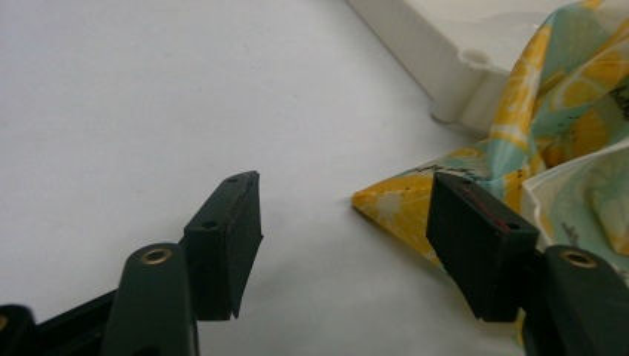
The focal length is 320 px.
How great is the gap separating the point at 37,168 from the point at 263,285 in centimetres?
10.9

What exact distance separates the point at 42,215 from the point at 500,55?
29.0cm

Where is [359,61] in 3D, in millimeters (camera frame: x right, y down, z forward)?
(30, -77, 213)

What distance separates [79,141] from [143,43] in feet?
0.275

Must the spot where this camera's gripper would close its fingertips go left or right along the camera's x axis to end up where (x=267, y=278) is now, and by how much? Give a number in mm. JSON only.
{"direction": "left", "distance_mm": 27}

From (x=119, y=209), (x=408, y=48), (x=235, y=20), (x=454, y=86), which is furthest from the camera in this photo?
(x=235, y=20)

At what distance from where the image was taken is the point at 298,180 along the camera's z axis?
0.147m

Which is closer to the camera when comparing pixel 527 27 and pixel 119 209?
pixel 119 209

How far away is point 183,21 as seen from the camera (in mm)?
218

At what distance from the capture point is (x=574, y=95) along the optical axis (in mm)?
119

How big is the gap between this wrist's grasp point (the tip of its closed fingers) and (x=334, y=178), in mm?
38

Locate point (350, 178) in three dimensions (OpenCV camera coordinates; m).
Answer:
(0.017, 0.000, 0.152)

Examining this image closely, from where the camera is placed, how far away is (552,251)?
0.213 ft

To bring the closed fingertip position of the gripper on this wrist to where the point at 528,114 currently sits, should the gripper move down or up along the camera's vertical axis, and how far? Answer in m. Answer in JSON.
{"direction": "up", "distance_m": 0.030}

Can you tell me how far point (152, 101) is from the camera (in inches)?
6.59

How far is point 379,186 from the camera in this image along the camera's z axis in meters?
0.133

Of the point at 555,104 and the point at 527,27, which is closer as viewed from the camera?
the point at 555,104

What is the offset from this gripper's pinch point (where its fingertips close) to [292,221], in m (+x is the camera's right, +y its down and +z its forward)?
(-0.019, 0.011, 0.020)

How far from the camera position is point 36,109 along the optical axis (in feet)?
0.508

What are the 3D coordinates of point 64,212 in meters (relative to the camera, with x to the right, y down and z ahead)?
(-0.097, 0.013, 0.124)

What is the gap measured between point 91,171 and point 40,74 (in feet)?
0.257

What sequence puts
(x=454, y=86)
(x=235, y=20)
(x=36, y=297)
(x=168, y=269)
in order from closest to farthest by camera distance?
(x=168, y=269) < (x=36, y=297) < (x=454, y=86) < (x=235, y=20)

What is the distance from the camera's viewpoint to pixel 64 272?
111 mm

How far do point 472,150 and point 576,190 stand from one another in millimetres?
40

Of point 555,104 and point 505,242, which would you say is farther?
point 555,104

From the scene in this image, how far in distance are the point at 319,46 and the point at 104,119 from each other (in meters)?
0.137

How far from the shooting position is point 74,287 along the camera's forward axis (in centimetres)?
10.8
